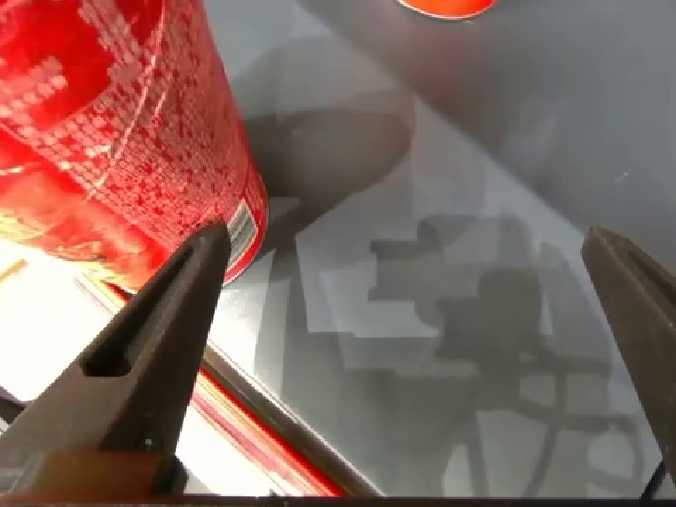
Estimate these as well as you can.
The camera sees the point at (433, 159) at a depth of 0.207 m.
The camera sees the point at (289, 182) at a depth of 0.201 m.
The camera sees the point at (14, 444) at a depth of 0.066 m.
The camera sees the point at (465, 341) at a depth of 0.185 m.
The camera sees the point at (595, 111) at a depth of 0.223 m.
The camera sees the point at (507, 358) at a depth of 0.184 m.
